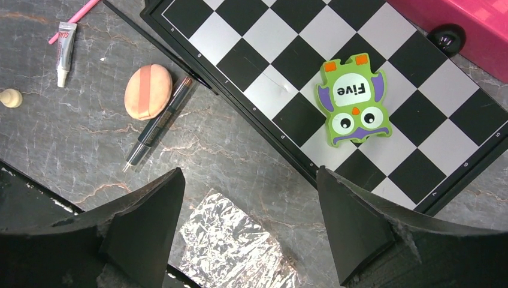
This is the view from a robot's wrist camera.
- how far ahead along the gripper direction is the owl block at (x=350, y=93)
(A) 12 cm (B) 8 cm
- (B) 8 cm
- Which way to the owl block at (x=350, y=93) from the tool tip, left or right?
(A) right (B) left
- (A) right
